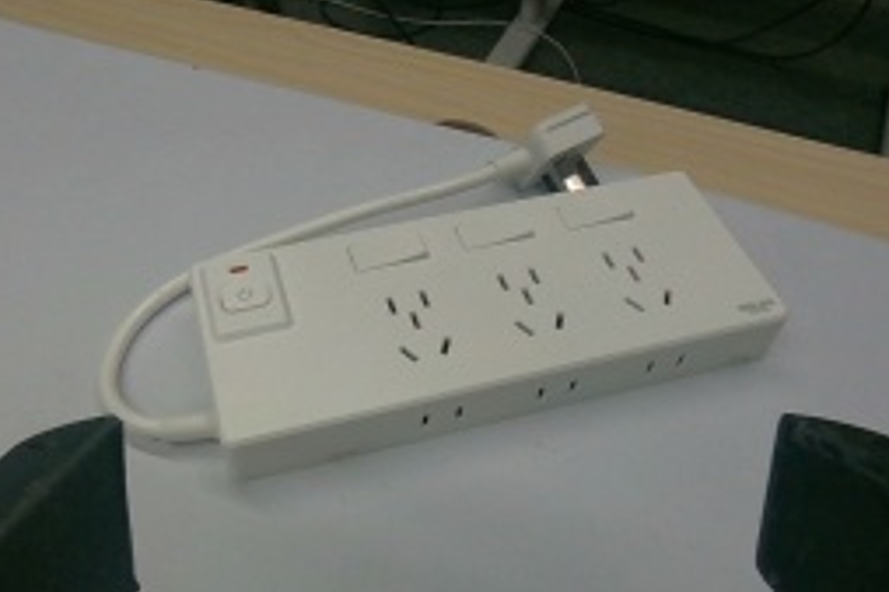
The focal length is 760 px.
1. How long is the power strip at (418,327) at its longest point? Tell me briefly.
The maximum extent of the power strip at (418,327) is roughly 20.9 cm.
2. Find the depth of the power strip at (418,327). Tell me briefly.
The camera is separated from the power strip at (418,327) by 27.9 cm.
